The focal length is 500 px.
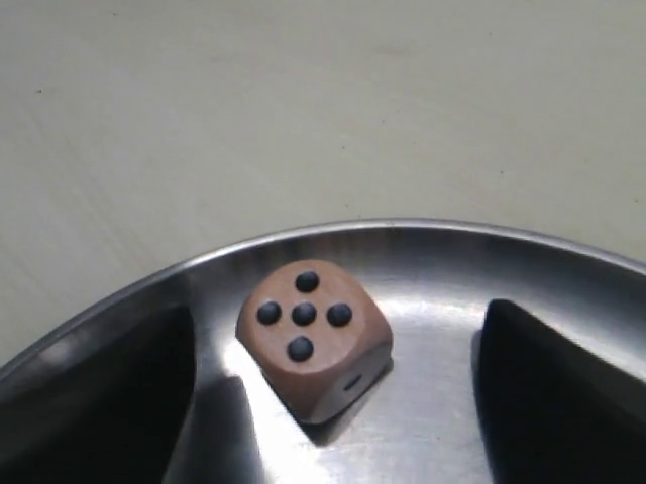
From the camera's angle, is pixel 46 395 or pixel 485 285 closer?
pixel 46 395

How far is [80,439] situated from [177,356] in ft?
0.120

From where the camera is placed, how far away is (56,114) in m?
0.220

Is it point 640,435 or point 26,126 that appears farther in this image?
point 26,126

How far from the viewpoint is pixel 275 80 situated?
0.222 metres

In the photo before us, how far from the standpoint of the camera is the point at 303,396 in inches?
4.11

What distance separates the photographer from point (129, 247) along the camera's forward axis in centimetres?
17.0

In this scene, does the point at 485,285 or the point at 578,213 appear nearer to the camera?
the point at 485,285

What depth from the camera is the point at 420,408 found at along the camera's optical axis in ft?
0.396

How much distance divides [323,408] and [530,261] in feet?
0.230

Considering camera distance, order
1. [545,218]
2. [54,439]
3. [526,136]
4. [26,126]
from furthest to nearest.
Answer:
[26,126] > [526,136] > [545,218] > [54,439]

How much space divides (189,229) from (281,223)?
3.2cm

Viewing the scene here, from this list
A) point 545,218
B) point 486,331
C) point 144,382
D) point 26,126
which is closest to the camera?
point 144,382

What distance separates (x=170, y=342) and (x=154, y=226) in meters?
0.086

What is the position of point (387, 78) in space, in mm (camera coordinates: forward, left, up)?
(216, -28, 63)

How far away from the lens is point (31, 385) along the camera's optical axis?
0.121m

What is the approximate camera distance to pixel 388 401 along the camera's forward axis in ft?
0.401

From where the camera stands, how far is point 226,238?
0.550 feet

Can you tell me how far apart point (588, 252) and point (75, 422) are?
0.127 metres

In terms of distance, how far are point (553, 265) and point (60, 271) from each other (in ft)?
0.500

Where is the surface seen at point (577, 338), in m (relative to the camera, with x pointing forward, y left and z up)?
(0.128, -0.065, -0.030)

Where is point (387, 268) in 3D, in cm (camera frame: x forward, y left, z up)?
(14.2, -1.9, -1.3)

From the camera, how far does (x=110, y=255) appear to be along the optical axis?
0.168m
